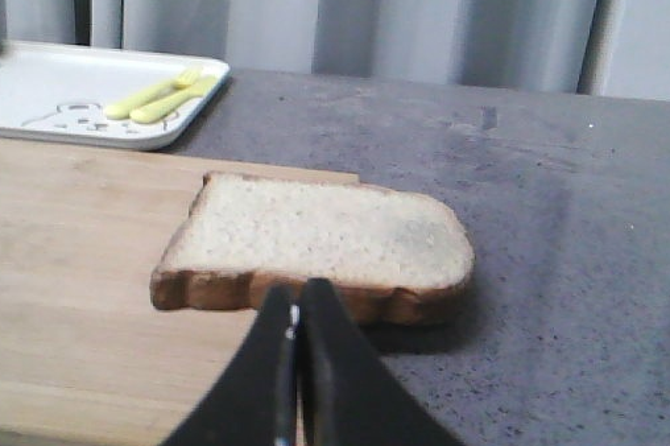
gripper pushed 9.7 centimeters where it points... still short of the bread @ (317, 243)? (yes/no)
yes
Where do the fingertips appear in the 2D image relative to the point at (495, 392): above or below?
above
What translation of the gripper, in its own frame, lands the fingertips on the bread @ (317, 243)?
right: 0.7 centimeters, down: 7.4 centimeters, forward: 17.0 centimeters
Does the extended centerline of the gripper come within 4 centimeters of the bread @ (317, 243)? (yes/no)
no
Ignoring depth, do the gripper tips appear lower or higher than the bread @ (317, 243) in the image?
lower
